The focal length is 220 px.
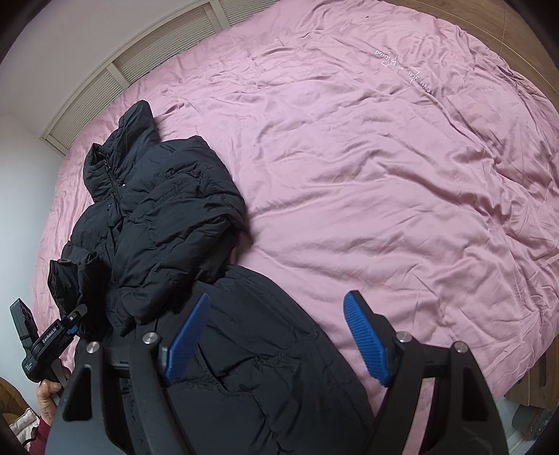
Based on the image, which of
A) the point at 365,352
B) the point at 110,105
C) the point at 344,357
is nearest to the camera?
the point at 365,352

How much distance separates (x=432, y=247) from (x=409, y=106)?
0.303m

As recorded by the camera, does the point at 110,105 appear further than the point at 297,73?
Yes

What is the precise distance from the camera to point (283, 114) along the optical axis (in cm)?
41.0

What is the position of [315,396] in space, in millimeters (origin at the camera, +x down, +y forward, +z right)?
(188, 189, 41)

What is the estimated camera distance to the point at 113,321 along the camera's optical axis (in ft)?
0.886

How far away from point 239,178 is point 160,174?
149 mm

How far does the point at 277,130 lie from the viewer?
1.310 ft

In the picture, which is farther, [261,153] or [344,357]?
[261,153]

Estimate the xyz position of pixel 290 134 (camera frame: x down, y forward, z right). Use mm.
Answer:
(-175, 389, 20)

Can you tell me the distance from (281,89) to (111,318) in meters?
0.590

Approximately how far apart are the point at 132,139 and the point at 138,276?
0.370 meters

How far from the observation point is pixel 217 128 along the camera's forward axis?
0.452 meters

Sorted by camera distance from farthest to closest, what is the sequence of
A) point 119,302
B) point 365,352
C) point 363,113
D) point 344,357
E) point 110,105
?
point 110,105
point 363,113
point 119,302
point 344,357
point 365,352

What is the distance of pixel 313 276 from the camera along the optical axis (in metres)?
0.288

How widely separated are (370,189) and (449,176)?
0.150 metres

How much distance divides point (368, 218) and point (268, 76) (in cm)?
46.9

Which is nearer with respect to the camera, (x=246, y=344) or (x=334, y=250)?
(x=246, y=344)

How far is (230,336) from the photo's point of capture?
0.239 metres

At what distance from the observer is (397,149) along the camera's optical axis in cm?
32.2

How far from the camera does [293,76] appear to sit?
46.2cm

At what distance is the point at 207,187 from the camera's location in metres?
0.327

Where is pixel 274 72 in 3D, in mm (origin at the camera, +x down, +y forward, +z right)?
(-426, 493, -13)
